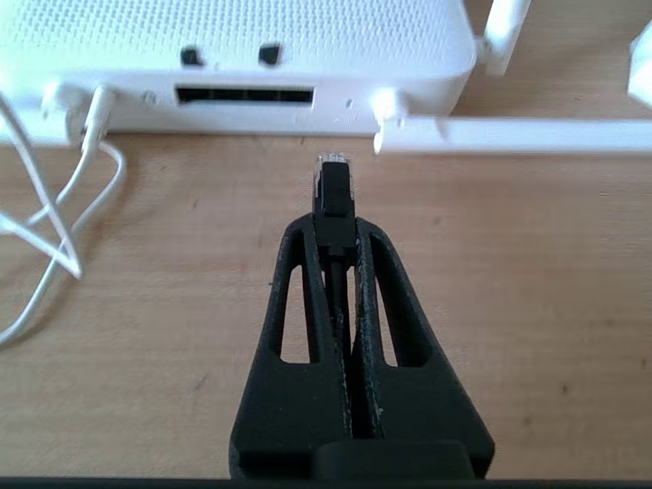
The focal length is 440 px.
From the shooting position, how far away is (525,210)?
18.7 cm

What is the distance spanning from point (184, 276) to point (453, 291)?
0.100 metres

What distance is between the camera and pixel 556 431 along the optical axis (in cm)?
14.3

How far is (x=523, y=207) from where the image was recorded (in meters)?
0.188

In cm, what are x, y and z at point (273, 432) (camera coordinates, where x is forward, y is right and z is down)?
(6.9, -0.8, 3.0)

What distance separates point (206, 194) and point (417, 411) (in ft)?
0.431

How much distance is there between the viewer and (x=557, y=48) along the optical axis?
0.795 feet

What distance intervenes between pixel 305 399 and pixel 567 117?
0.670 feet

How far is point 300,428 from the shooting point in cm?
7.0

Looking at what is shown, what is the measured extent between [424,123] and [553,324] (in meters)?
0.087

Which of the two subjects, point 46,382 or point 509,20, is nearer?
point 46,382

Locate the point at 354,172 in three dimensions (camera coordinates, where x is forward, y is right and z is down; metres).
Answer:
(0.191, 0.012, -0.031)

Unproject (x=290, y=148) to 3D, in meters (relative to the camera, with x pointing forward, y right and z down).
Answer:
(0.193, -0.016, -0.042)

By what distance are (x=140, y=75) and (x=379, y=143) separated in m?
0.094

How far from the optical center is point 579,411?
147 mm

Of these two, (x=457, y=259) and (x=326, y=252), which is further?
(x=457, y=259)

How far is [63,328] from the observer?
14.6 centimetres

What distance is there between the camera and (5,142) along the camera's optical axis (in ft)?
0.512

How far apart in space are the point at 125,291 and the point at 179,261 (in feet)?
0.072

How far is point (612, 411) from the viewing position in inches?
5.83

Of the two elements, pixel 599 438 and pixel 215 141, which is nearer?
pixel 599 438
